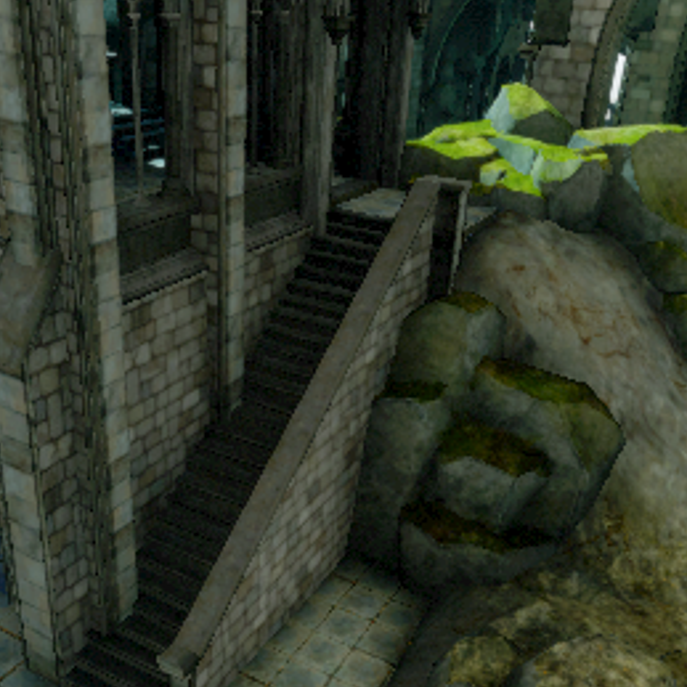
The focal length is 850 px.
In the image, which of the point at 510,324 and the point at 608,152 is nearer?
the point at 510,324

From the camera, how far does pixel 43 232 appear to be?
11308 millimetres

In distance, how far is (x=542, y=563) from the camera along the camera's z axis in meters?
16.1

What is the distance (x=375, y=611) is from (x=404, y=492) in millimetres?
2334

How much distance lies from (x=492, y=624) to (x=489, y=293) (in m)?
6.61

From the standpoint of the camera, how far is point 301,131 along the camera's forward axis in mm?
16901

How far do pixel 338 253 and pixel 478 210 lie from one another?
3553mm

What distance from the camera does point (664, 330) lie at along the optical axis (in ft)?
61.8

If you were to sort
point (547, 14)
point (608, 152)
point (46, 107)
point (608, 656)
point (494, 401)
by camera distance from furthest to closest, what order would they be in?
point (547, 14), point (608, 152), point (494, 401), point (608, 656), point (46, 107)

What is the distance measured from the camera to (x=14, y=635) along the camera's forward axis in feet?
48.3

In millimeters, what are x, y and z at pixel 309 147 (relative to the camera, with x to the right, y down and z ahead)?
(-713, -3812, 16984)

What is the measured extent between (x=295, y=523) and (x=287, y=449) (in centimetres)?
147

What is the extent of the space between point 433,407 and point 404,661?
4666 millimetres

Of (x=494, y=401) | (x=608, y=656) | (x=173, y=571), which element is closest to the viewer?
(x=608, y=656)

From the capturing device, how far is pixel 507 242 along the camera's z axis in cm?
1831

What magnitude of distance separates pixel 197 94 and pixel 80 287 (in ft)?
13.1

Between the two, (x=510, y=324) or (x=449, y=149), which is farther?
(x=449, y=149)

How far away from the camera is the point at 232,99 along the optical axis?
1364 cm

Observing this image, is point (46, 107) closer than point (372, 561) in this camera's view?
Yes

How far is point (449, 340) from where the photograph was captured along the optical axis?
54.1 ft

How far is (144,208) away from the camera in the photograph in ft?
43.9

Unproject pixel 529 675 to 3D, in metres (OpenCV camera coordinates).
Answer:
(2.60, 4.71, 11.84)

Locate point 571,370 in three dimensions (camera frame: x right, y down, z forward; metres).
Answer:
(4.55, 0.59, 17.26)
